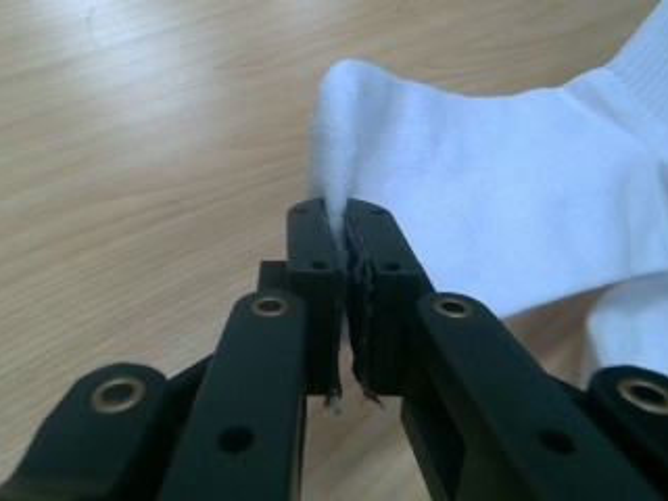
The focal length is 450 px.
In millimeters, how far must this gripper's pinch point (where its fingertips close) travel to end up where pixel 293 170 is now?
102

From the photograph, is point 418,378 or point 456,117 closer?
point 418,378

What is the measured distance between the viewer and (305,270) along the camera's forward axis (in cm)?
8.3

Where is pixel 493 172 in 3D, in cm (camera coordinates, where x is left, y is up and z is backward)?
(-5.4, 2.6, -15.7)

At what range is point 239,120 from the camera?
0.715 ft

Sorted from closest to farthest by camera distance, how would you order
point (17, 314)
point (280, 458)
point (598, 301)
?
1. point (280, 458)
2. point (17, 314)
3. point (598, 301)

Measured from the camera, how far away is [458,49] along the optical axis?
0.27 meters

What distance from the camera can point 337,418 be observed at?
0.15m

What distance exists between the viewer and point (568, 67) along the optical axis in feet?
0.88

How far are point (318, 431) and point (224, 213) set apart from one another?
94 mm

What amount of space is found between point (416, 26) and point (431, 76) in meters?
0.05

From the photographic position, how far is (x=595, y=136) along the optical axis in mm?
179

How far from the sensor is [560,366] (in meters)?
0.17

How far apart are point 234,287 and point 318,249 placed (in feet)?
0.28

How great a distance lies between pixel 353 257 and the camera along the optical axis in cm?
10.0

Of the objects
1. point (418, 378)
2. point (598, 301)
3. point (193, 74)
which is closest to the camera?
point (418, 378)

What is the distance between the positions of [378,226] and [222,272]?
0.09m

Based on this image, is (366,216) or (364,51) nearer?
(366,216)

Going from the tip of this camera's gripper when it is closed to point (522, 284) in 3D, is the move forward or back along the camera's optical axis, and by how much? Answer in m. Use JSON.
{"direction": "forward", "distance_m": 0.021}

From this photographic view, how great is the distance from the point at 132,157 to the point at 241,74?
7.7cm

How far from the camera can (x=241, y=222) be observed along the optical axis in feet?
0.61

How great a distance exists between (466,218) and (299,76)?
0.14 m

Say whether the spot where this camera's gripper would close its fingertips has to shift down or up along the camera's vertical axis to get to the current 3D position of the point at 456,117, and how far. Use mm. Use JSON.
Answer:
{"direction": "up", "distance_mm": 49}

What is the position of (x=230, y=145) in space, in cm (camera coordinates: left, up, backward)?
(4.8, 4.9, -20.8)

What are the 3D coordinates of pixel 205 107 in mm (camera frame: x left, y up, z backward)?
(64, 71, -220)

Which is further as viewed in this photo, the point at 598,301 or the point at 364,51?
the point at 364,51

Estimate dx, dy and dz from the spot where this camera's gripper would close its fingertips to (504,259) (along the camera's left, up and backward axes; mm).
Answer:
(-46, -1, -22)
